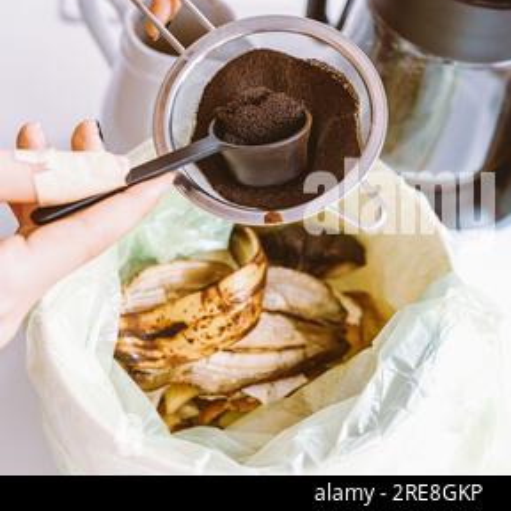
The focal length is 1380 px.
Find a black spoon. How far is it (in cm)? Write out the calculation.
Position in the image: (236, 157)
Edges: (31, 217), (307, 142)
Apparent size = sqrt((307 - 31)^2 + (217 - 142)^2) = 286 px
Real size: about 14.1 cm
Depth = focal length * real size / apparent size = 1380 * 14.1 / 286 = 68.0 cm
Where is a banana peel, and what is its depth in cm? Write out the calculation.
Position in the image: (199, 314)
Edges: (126, 366), (265, 268)
Apparent size = sqrt((265 - 126)^2 + (366 - 268)^2) = 170 px
Real size: about 9.6 cm
Depth = focal length * real size / apparent size = 1380 * 9.6 / 170 = 77.9 cm
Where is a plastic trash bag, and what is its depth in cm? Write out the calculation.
Position in the image: (323, 417)
Edges: (29, 368), (497, 371)
Apparent size = sqrt((497 - 29)^2 + (371 - 368)^2) = 468 px
Real size: about 25.0 cm
Depth = focal length * real size / apparent size = 1380 * 25.0 / 468 = 73.7 cm
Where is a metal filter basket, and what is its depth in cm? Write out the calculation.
Position in the image: (293, 45)
Edges: (158, 93), (385, 128)
Apparent size = sqrt((385 - 158)^2 + (128 - 93)^2) = 230 px
Real size: about 11.9 cm
Depth = focal length * real size / apparent size = 1380 * 11.9 / 230 = 71.4 cm
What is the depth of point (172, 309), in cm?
78.3
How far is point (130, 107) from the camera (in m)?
0.849
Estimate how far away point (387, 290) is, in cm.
83.1
